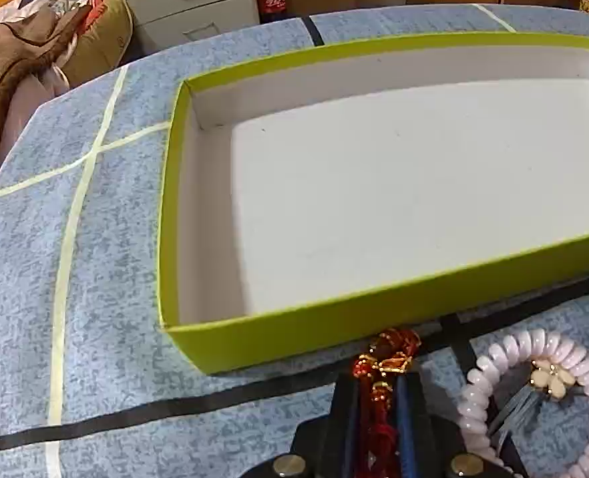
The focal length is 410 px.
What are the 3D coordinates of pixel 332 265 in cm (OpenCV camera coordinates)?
(1.4, 1.0, 15.3)

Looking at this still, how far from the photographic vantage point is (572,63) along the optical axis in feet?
0.70

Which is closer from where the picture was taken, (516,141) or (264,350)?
(264,350)

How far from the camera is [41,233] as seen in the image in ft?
0.65

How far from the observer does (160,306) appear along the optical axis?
0.11 m

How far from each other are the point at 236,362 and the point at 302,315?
0.114 ft

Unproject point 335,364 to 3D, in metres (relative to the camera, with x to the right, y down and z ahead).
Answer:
(0.013, 0.041, 0.129)

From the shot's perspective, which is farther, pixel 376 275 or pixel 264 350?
pixel 376 275

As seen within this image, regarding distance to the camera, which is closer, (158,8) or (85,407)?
(85,407)

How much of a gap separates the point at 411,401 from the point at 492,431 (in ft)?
0.12

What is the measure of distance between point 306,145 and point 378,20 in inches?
6.56

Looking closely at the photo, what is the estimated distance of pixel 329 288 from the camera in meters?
0.15

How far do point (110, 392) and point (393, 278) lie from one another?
11.4cm

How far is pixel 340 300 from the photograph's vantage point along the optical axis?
10.7 centimetres

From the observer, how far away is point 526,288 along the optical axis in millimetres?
127

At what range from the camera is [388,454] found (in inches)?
3.97

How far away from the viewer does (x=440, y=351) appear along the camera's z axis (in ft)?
0.41

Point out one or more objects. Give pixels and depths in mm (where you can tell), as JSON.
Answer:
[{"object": "pink spiral bracelet", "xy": [535, 408]}, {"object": "shallow yellow-green box", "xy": [315, 318], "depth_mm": 113}]
